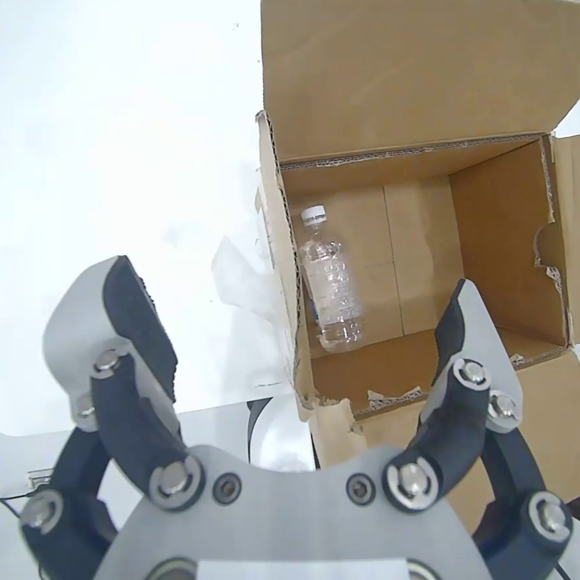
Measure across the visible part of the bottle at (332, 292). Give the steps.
True span ~ 18.8 cm
Edges: (312, 206), (346, 349)
Span in pixels = sqrt((346 - 312)**2 + (349 - 206)**2) = 147 px
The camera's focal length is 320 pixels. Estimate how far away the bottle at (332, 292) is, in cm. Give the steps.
Distance from the camera = focal length * true span / span in pixels = 320 * 18.8 / 147 = 40.9 cm
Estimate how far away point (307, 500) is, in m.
0.059
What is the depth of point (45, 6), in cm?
35.9
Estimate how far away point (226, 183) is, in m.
0.413
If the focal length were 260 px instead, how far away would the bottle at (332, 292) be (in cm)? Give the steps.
Distance from the camera = focal length * true span / span in pixels = 260 * 18.8 / 147 = 33.3 cm
